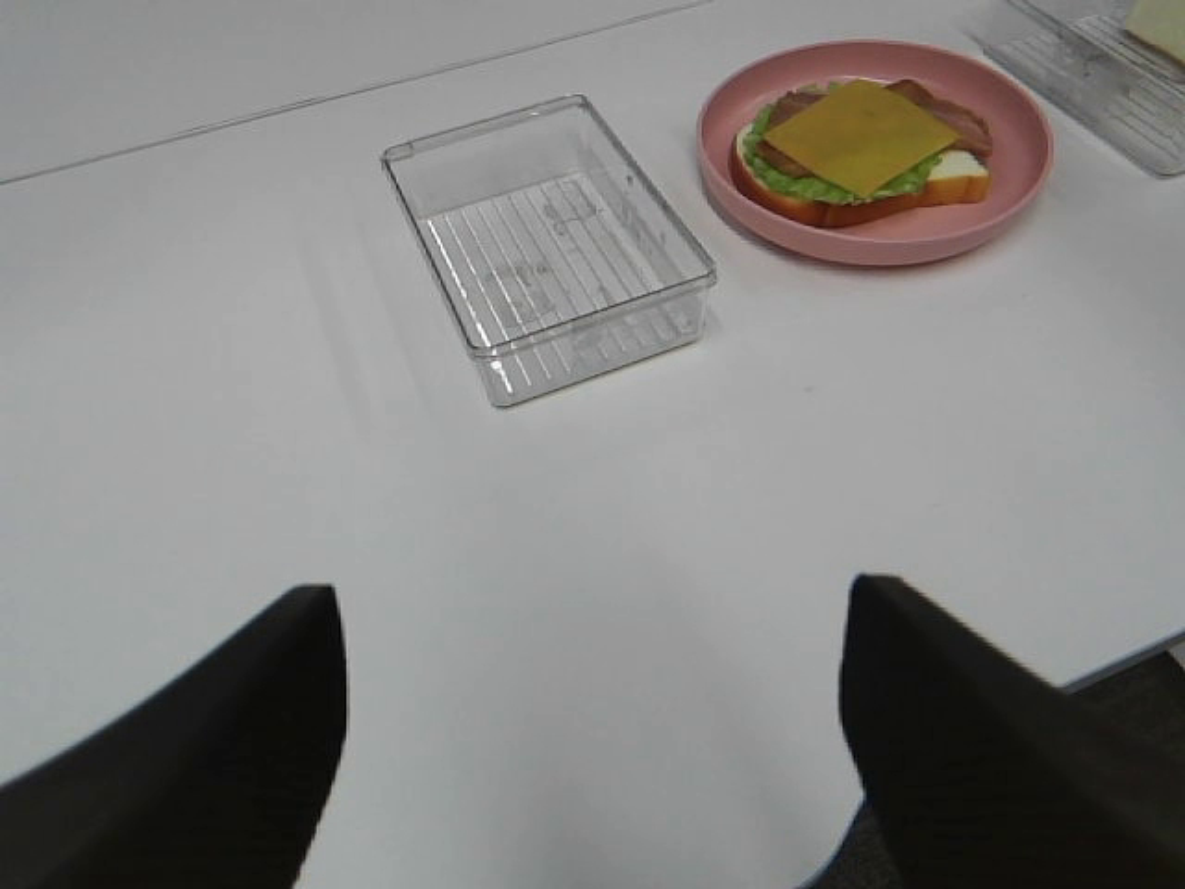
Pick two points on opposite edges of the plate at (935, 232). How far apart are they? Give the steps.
True size ≈ 20.3 cm
Edges: (698, 153), (1052, 153)
Size in the image = 1052 - 698 = 354 px
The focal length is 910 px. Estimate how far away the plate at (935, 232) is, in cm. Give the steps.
Depth = focal length × true size / size in the image = 910 × 20.3 / 354 = 52.2 cm
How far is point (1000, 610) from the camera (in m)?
0.38
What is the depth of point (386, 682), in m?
0.38
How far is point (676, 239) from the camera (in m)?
0.50
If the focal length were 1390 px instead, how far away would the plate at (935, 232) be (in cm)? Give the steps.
Depth = focal length × true size / size in the image = 1390 × 20.3 / 354 = 79.7 cm
